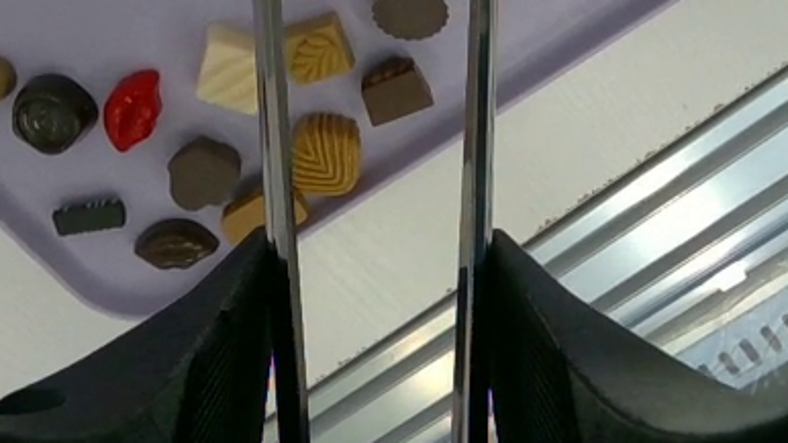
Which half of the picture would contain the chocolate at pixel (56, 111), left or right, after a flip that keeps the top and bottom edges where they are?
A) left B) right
B
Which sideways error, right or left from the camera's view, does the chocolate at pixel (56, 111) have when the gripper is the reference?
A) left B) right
A
